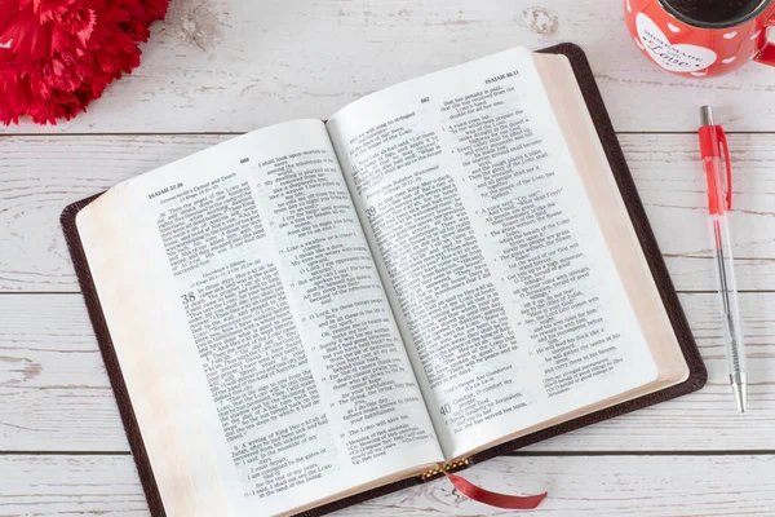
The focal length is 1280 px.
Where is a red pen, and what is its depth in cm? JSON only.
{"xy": [723, 246], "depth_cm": 62.0}
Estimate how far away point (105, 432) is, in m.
0.62
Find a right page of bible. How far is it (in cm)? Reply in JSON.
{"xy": [487, 251], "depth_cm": 60.0}
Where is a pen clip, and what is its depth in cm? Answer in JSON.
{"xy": [726, 164], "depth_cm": 62.4}
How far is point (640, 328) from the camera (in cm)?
59.3
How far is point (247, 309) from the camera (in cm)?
59.5
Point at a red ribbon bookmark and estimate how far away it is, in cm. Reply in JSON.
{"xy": [495, 496], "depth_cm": 60.3}
